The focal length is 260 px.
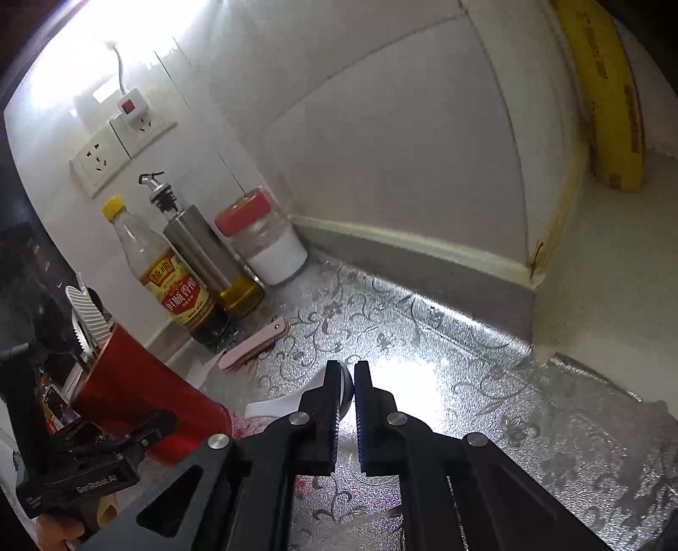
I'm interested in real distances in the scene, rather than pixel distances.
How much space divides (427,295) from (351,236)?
9.8 cm

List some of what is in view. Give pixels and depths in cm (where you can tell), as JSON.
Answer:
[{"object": "red metal utensil cup", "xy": [140, 394], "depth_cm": 13.8}, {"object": "white plastic spoon", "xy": [276, 407]}]

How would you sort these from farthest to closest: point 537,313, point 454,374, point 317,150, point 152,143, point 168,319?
point 168,319 → point 152,143 → point 317,150 → point 454,374 → point 537,313

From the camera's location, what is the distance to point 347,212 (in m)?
0.263

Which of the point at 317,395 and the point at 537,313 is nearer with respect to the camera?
the point at 317,395

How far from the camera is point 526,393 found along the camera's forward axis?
0.410 ft

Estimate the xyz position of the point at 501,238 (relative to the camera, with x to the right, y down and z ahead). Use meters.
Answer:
(0.095, -0.035, 0.134)

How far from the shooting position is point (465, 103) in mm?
88

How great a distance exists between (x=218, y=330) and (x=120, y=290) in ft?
0.624

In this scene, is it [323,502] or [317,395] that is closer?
[317,395]

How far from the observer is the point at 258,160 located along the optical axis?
1.107ft

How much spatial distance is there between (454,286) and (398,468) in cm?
15.3

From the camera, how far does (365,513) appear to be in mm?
118

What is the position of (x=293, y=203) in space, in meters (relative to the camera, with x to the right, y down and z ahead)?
(-0.071, -0.134, 0.360)

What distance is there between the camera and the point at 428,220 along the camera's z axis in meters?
0.177

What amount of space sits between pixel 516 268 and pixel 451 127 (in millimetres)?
90

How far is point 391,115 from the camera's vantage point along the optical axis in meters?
0.127

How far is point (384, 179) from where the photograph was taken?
18.0cm
